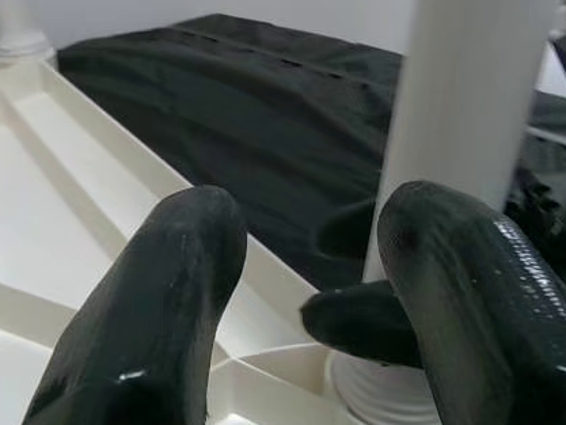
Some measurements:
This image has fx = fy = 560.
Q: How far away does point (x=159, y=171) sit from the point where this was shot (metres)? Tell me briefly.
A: The camera sees point (x=159, y=171) at a depth of 0.332 metres.
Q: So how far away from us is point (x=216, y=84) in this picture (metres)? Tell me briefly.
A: Point (x=216, y=84) appears at a camera distance of 0.503 metres.
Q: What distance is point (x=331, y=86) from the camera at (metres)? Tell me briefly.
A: The distance between the lens and point (x=331, y=86) is 0.506 metres.
